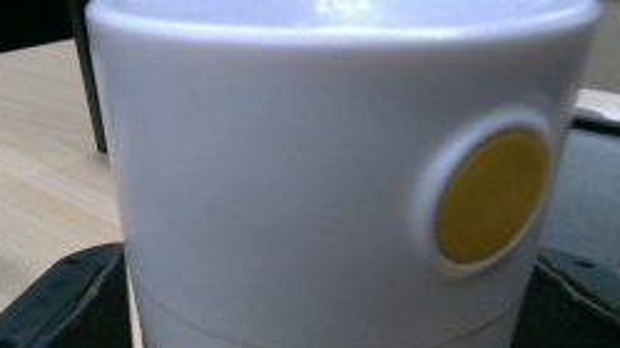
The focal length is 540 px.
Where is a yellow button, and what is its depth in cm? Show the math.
Pixel: (494, 192)
Edge pixels: (449, 258), (532, 134)
Span in the image = sqrt((532 - 449)**2 + (258 - 134)**2) = 149 px
Actual span ~ 1.5 cm
Depth = focal length * actual span / span in the image = 540 * 1.5 / 149 = 5.4 cm
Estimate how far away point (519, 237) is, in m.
0.060
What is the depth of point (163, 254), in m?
0.063
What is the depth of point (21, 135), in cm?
41.3
